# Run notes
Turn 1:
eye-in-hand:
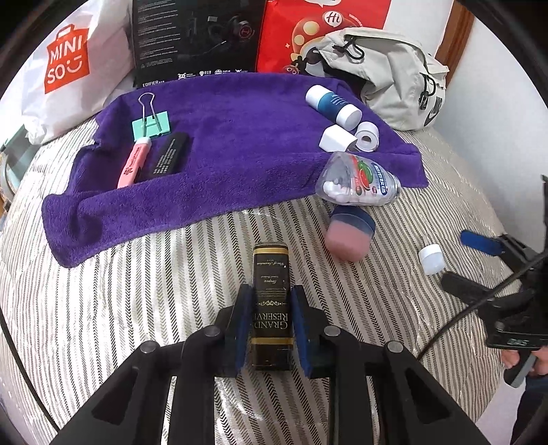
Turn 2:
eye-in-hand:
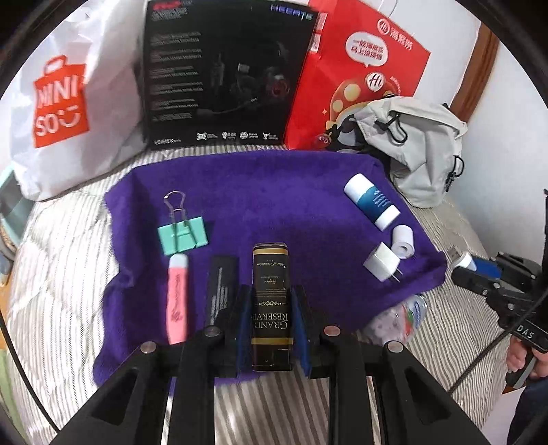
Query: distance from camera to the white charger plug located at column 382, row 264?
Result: around 18.9 centimeters
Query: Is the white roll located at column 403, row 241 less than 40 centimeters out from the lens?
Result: yep
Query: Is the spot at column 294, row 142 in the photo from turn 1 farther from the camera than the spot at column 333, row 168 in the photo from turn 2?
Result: nope
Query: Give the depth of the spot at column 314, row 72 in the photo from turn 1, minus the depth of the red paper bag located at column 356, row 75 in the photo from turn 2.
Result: 7.5 centimeters
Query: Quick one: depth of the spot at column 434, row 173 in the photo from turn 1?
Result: around 24.6 centimeters
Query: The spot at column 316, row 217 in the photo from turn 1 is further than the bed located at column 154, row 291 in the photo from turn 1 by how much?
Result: around 4.5 centimeters
